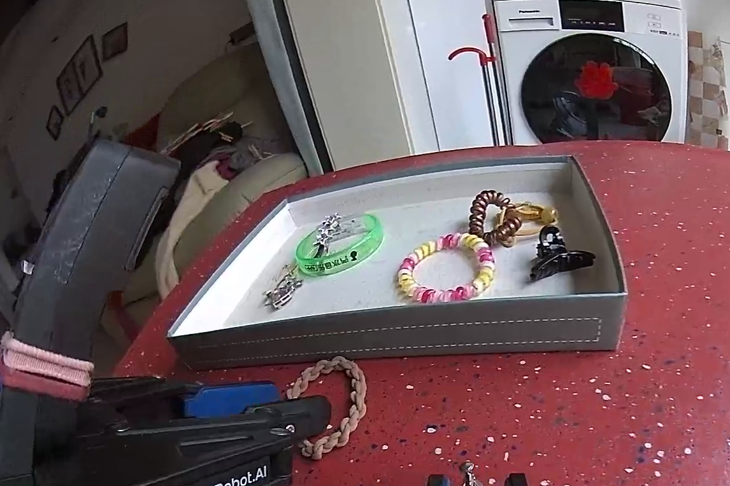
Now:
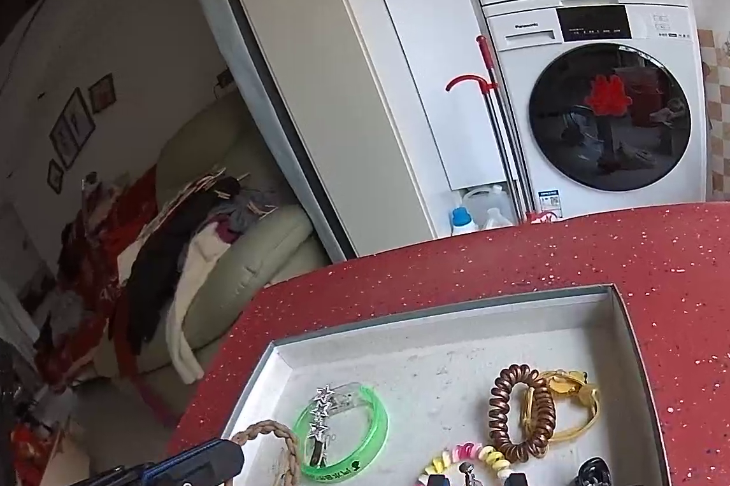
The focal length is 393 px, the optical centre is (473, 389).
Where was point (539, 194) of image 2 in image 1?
hidden
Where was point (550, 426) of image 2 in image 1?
[518, 221]
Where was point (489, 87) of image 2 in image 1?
[487, 60]
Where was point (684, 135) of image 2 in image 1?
[664, 126]
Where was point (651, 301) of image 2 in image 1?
[606, 183]
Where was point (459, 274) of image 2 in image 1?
hidden
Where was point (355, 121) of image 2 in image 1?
[362, 77]
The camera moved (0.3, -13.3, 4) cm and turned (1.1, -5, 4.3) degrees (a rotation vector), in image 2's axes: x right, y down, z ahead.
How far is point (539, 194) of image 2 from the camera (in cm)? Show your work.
In image 1: hidden, so can't triangulate
Depth by eye: about 114.3 cm
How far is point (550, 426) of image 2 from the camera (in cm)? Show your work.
In image 1: (518, 221)
Lens distortion: too large to triangulate
Depth by eye: about 20.8 cm
